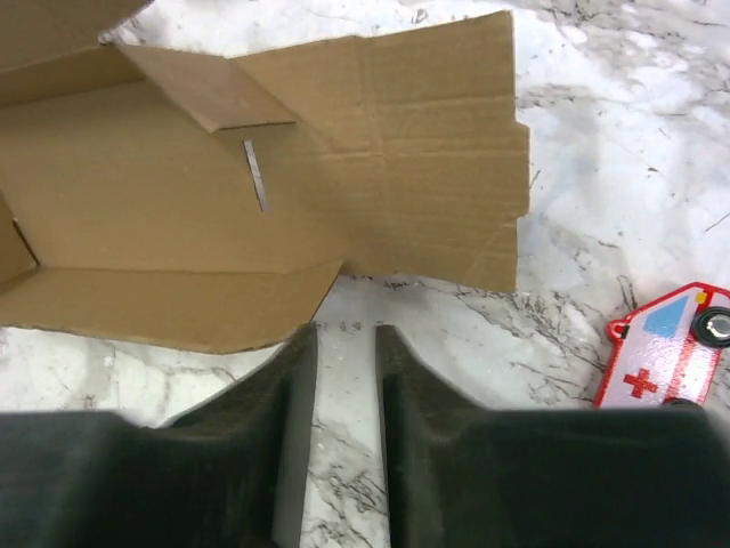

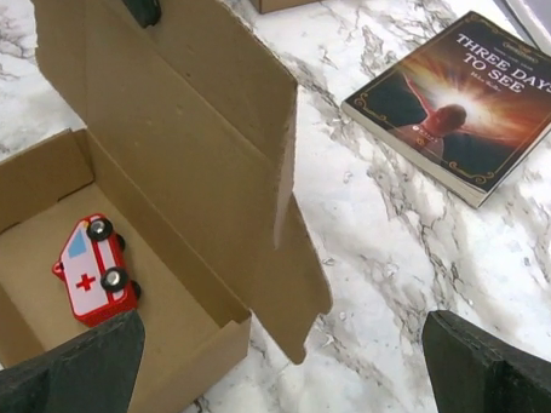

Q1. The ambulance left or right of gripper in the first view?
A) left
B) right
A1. B

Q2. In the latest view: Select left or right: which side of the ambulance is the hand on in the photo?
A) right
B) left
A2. A

